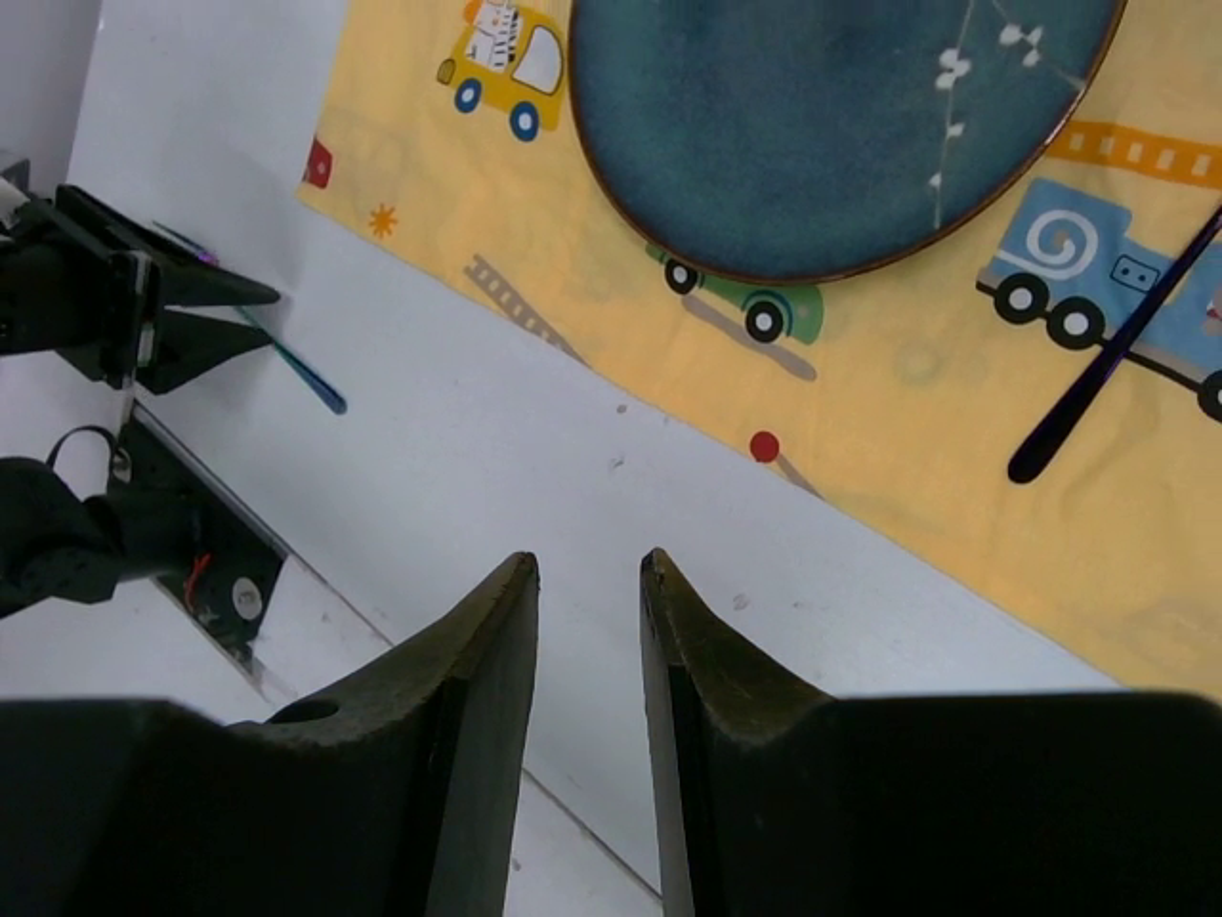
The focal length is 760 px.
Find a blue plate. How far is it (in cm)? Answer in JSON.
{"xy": [795, 142], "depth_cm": 31.0}
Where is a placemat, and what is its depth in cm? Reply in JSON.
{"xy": [888, 386], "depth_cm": 30.9}
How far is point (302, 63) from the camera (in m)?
0.457
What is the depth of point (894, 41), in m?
0.289
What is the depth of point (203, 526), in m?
0.538
